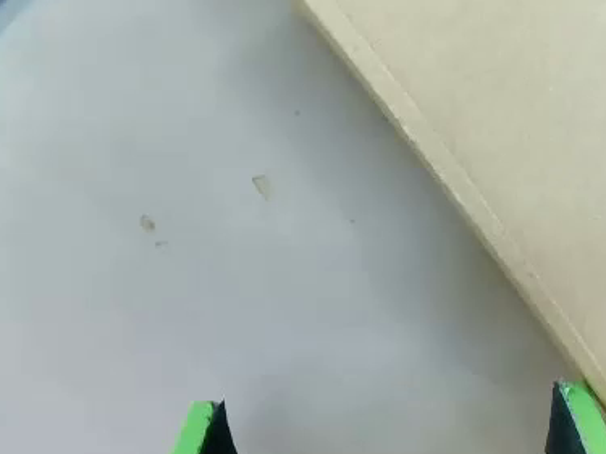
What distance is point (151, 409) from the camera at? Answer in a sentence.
Seen from the camera, point (151, 409) lies at a depth of 0.260 meters.

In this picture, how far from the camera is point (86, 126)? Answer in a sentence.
The depth of point (86, 126) is 0.289 meters.

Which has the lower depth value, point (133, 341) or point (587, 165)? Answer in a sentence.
Point (133, 341) and point (587, 165) differ in depth, and the closer of them is point (587, 165).

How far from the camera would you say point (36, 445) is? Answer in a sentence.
Along the camera's viewing axis, point (36, 445) is 0.274 meters out.

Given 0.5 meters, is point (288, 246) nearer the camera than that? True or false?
true

